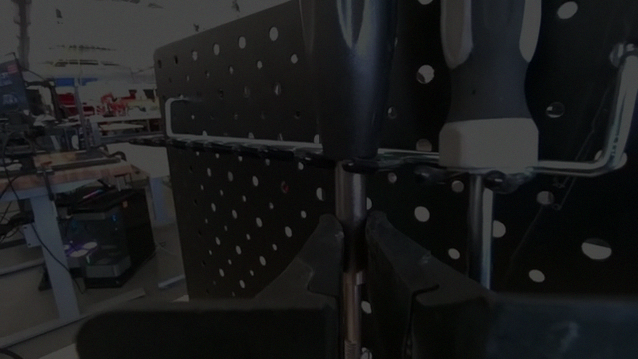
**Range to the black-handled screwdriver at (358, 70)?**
0.09 m

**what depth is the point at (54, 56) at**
3.98 m

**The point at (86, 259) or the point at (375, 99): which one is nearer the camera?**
the point at (375, 99)

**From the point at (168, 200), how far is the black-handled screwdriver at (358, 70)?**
3.43 m

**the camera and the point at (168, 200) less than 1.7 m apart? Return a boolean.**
false

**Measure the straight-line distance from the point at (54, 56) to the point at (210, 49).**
5.17 m

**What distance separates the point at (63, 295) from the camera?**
1.68 m

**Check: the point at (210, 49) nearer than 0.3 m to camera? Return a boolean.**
true

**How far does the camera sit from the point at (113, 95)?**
4.31 m

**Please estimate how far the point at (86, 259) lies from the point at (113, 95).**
3.07 m

